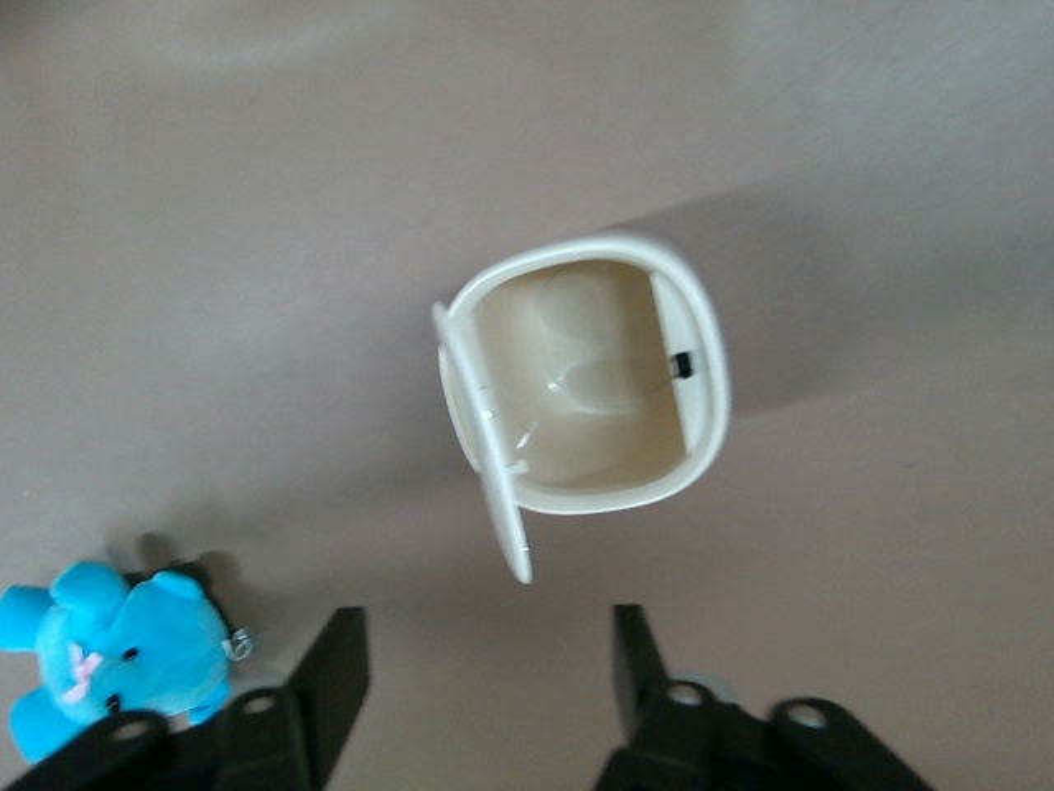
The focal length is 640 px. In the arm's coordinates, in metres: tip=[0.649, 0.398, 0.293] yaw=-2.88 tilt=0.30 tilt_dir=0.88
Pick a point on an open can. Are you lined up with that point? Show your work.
Open can: at (585, 381)
Going straight down, the gripper lands at: (620, 364)
Gap right in the picture ≈ -0.021 m
Gap up in the picture ≈ -0.012 m
Picture right, in the arm's axes = (cos(yaw), sin(yaw)) = (cos(-2.88), sin(-2.88)) = (-0.966, -0.259)
Picture up, in the arm's axes = (-sin(yaw), cos(yaw)) = (0.259, -0.966)
Move = gap right × picture right + gap up × picture up = -0.021 × (-0.966, -0.259) + (-0.012) × (0.259, -0.966) = (0.017, 0.017) m
Goal = tip + move = (0.649, 0.398) + (0.017, 0.017) = (0.666, 0.415) m
Length of the move = √(0.017² + 0.017²) = 0.024 m
Lined up (within 0.02 m)? 0.024 ≥ 0.02, so no
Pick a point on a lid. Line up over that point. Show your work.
Lid: at (481, 437)
Going straight down, the gripper lands at: (620, 364)
Gap right in the picture ≈ -0.050 m
Gap up in the picture ≈ -0.009 m
Picture right, in the arm's axes = (cos(yaw), sin(yaw)) = (cos(-2.88), sin(-2.88)) = (-0.966, -0.259)
Picture up, in the arm's axes = (-sin(yaw), cos(yaw)) = (0.259, -0.966)
Move = gap right × picture right + gap up × picture up = -0.050 × (-0.966, -0.259) + (-0.009) × (0.259, -0.966) = (0.046, 0.022) m
Goal = tip + move = (0.649, 0.398) + (0.046, 0.022) = (0.695, 0.420) m
Length of the move = √(0.046² + 0.022²) = 0.051 m
Lined up to begin with (within 0.02 m)? 0.051 ≥ 0.02, so no
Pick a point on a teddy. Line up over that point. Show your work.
Teddy: at (116, 653)
Going straight down, the gripper lands at: (620, 364)
Gap right in the picture ≈ -0.349 m
Gap up in the picture ≈ -0.208 m
Picture right, in the arm's axes = (cos(yaw), sin(yaw)) = (cos(-2.88), sin(-2.88)) = (-0.966, -0.259)
Picture up, in the arm's axes = (-sin(yaw), cos(yaw)) = (0.259, -0.966)
Move = gap right × picture right + gap up × picture up = -0.349 × (-0.966, -0.259) + (-0.208) × (0.259, -0.966) = (0.283, 0.291) m
Goal = tip + move = (0.649, 0.398) + (0.283, 0.291) = (0.932, 0.689) m
Length of the move = √(0.283² + 0.291²) = 0.406 m
Lined up to begin with (within 0.02 m)? 0.406 ≥ 0.02, so no
